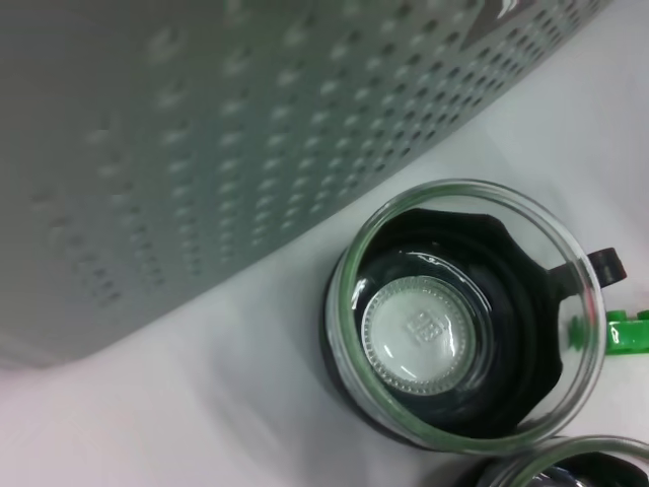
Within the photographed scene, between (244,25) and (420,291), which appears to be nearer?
(244,25)

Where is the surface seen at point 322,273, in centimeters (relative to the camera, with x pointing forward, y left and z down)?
(20.9, -0.2, 0.9)

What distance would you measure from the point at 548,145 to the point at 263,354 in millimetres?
136

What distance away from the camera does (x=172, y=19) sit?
68mm

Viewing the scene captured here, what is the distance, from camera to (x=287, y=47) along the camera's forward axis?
0.290ft

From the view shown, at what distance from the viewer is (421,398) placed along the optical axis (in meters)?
0.200

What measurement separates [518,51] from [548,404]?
3.90 inches

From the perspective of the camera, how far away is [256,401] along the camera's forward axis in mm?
193

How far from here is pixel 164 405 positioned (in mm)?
189

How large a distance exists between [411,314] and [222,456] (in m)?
0.076

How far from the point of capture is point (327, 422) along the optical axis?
195 mm

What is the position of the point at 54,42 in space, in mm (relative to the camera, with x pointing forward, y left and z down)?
(61, 26, -20)

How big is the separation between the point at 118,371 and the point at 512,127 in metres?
0.167

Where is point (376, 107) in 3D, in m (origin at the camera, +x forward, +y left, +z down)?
(0.134, -0.013, -0.031)

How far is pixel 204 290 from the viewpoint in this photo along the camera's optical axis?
0.634ft

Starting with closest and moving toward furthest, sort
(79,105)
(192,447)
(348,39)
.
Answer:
1. (79,105)
2. (348,39)
3. (192,447)

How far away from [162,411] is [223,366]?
0.072 feet

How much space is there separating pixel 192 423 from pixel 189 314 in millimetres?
34

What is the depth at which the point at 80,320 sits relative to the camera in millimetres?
144

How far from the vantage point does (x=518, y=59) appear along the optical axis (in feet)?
0.609

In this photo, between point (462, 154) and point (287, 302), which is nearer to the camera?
point (287, 302)

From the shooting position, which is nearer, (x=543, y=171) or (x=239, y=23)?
(x=239, y=23)

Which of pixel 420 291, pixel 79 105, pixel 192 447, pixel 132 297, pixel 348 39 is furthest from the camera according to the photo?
pixel 420 291
